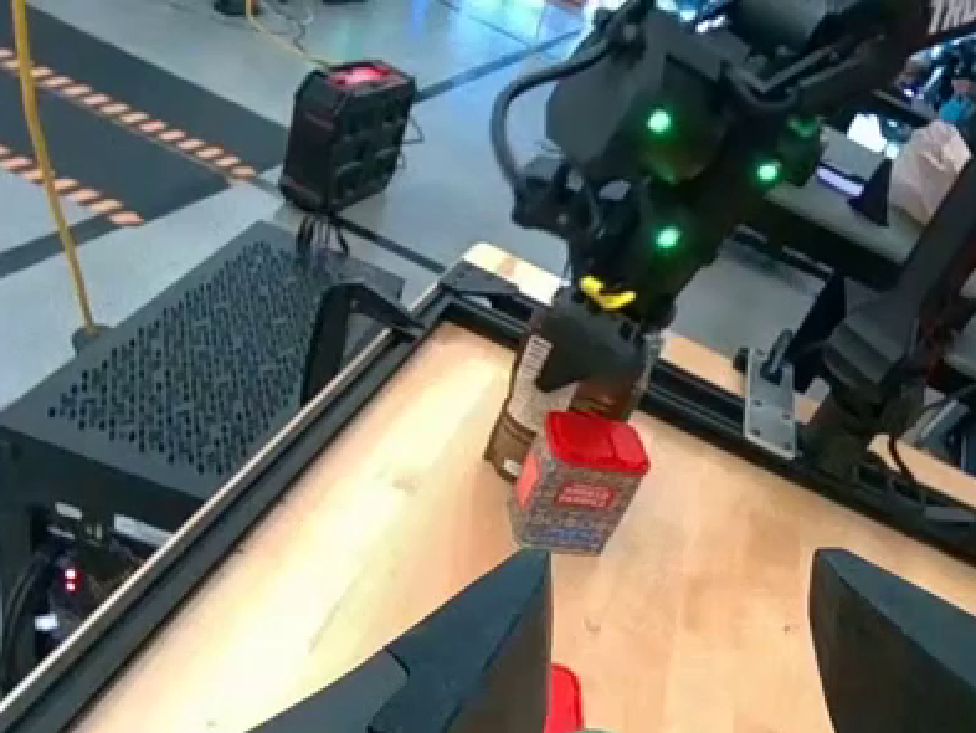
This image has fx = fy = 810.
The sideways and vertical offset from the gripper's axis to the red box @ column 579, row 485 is 2.9 cm left and 13.4 cm down.
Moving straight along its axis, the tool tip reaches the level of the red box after 37.1 cm.
